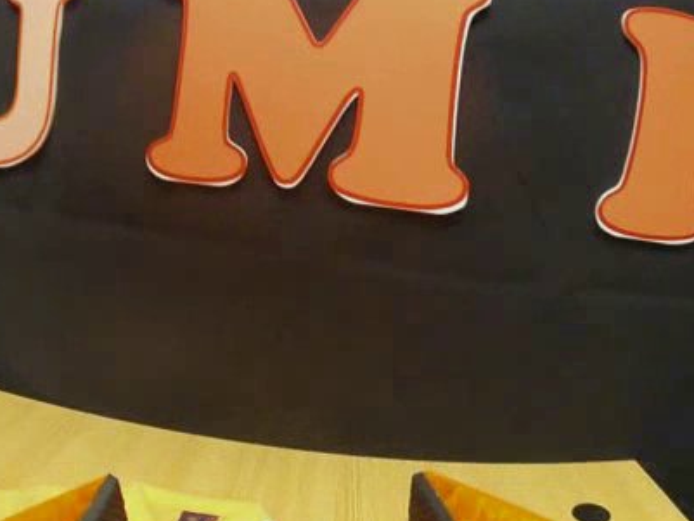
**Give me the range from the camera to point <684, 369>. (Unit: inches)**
Approximately 24.8 in

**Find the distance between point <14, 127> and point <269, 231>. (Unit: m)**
Approximately 0.366 m

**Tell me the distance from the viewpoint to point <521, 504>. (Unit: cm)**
Approximately 58.3 cm

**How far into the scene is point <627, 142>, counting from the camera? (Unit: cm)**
Approximately 54.9 cm

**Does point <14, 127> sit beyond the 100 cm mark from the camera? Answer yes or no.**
No

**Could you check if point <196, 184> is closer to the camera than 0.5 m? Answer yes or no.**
No

